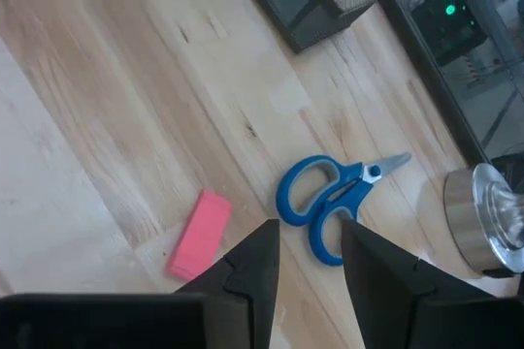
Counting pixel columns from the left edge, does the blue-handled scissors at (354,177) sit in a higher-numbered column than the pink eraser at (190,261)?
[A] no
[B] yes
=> B
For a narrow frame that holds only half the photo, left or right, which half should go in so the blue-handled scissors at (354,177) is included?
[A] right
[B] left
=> A
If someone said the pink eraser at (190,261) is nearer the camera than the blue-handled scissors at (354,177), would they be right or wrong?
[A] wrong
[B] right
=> B
